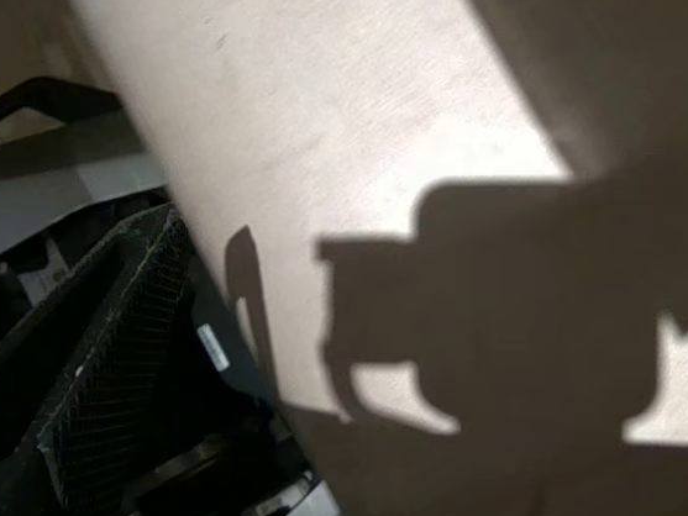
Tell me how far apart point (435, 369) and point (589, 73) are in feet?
0.21

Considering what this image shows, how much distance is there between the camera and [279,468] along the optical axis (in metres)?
0.77

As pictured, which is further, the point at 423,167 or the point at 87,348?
the point at 423,167

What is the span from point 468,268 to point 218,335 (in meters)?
0.58

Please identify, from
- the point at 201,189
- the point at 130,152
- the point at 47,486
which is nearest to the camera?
the point at 47,486

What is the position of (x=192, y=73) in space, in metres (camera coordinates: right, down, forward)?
(-0.031, -0.038, 0.168)

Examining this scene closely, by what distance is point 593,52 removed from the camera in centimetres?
15.1

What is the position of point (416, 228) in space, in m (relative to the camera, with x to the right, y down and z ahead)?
(0.015, -0.006, 0.157)

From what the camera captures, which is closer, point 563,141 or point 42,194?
point 563,141

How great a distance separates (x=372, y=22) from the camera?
0.16m

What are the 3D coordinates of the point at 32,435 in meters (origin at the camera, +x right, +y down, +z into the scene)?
(-0.029, 0.017, 0.079)

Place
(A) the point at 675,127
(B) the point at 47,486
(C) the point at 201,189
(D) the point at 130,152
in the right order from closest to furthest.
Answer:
(B) the point at 47,486 < (A) the point at 675,127 < (C) the point at 201,189 < (D) the point at 130,152

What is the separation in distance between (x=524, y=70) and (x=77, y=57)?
3.128ft

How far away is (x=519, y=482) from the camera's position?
15.4 cm

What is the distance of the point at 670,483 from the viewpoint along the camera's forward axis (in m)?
0.15

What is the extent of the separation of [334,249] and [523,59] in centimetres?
5.3

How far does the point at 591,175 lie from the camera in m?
0.15

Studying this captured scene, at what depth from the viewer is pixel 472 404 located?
156 millimetres

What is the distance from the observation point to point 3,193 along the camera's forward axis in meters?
0.74

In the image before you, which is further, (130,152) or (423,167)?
(130,152)

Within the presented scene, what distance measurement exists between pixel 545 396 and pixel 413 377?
0.03 metres

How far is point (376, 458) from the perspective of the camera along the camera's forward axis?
16.3 centimetres

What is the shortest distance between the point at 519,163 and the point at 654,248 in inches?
1.21
